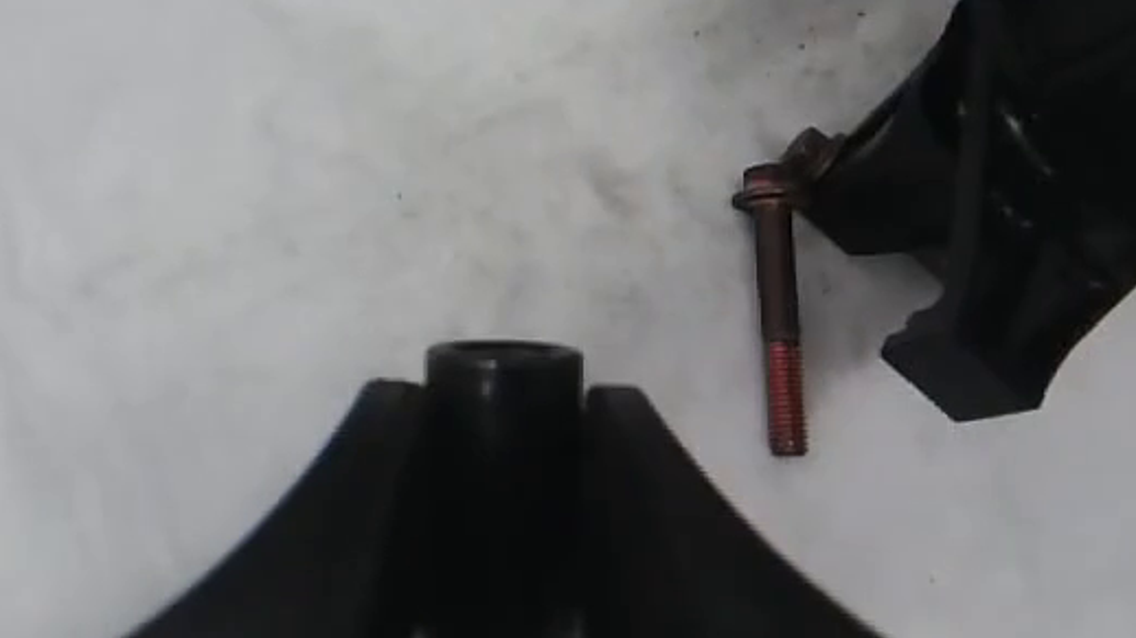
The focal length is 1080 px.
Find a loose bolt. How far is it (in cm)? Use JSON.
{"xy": [775, 319], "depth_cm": 27.7}
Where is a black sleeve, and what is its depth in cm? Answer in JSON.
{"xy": [501, 536], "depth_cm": 10.7}
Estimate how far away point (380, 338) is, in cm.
26.7
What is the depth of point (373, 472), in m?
0.09
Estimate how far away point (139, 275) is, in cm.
26.3
